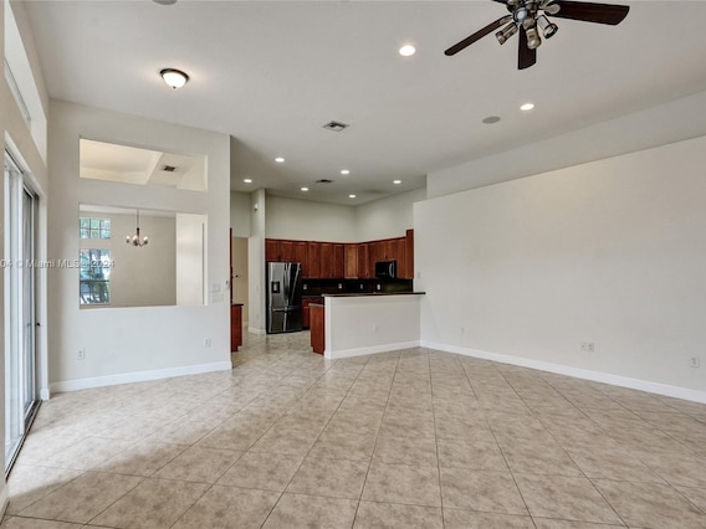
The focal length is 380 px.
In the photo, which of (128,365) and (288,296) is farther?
(288,296)

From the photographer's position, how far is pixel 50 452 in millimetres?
2872

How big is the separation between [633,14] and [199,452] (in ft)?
15.5

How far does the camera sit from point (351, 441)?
10.0 ft

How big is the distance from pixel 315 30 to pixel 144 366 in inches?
169

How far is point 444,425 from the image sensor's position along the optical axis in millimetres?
3389

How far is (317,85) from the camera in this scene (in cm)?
401

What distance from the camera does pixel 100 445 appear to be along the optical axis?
2.99m

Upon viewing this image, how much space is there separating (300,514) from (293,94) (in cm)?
392

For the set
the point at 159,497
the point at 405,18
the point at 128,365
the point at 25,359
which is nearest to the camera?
the point at 159,497

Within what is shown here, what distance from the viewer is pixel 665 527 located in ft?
6.58

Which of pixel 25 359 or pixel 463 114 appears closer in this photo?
pixel 25 359

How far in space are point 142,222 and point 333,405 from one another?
21.0 feet

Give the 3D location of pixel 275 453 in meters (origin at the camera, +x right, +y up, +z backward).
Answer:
(-0.58, -1.42, -2.84)

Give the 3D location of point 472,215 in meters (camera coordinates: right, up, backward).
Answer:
(1.99, 0.82, -6.30)

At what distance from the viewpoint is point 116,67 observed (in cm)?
364

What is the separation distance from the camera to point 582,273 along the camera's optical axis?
4.99 meters

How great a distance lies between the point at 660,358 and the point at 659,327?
1.15 feet

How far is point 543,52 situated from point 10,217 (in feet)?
15.9

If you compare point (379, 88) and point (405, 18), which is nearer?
point (405, 18)

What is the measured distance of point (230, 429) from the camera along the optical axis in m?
3.31

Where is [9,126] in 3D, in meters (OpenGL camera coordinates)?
(-2.20, 0.89, -2.43)

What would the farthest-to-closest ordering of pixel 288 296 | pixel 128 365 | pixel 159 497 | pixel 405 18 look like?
1. pixel 288 296
2. pixel 128 365
3. pixel 405 18
4. pixel 159 497
